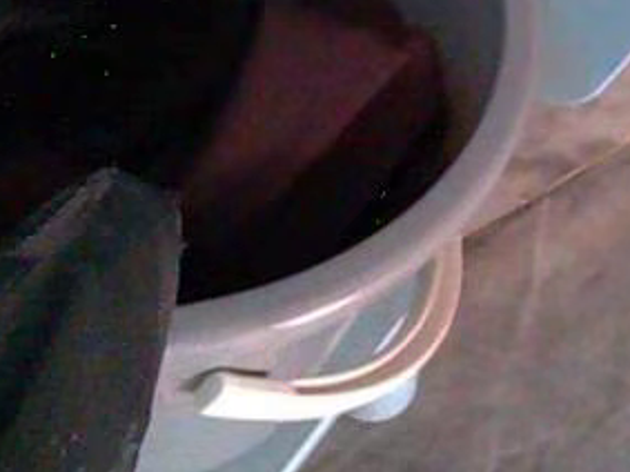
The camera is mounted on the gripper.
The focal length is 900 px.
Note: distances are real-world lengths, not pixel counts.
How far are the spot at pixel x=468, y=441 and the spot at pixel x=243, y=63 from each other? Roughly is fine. Roughly 61 centimetres in a straight line.
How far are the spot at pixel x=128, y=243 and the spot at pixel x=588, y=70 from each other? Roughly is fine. Roughly 41 centimetres in a straight line.
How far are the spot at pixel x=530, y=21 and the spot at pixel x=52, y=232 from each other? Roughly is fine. Roughly 29 centimetres in a straight line.
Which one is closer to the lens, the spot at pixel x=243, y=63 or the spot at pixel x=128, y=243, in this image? I'd say the spot at pixel x=128, y=243.
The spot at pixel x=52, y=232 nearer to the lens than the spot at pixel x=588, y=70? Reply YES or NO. YES.
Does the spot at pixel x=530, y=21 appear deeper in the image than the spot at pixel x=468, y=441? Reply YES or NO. NO.
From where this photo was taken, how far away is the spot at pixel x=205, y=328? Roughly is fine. Somewhere near 25 centimetres.
